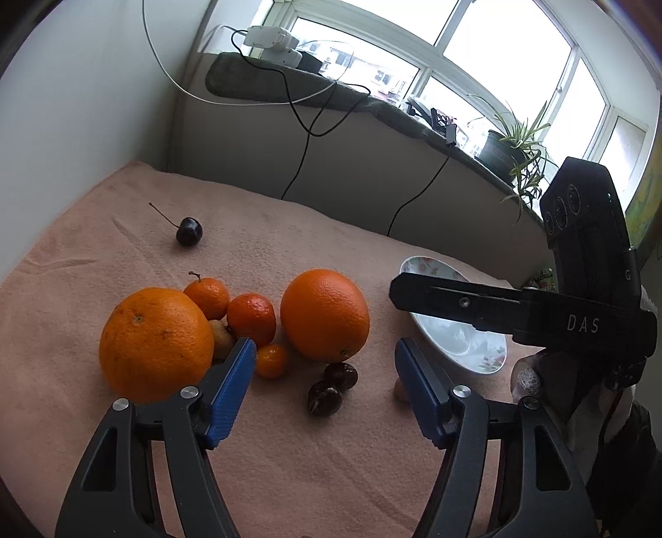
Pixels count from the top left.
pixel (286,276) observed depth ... 0.25 m
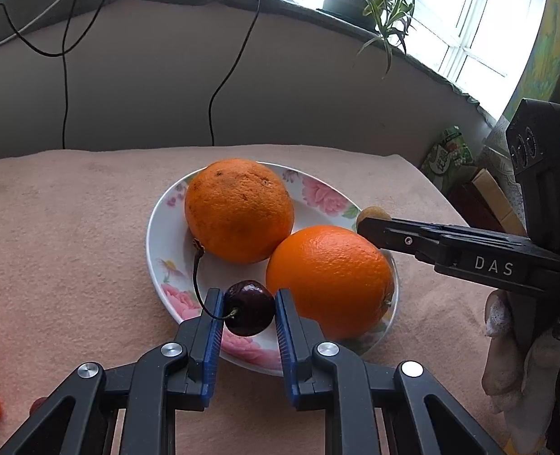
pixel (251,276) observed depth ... 0.19 m
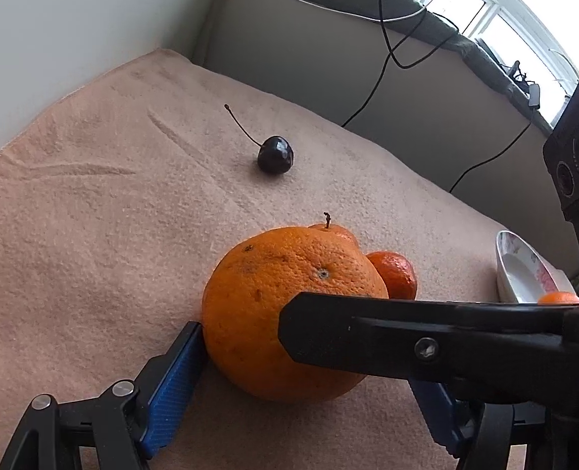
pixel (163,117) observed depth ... 0.21 m
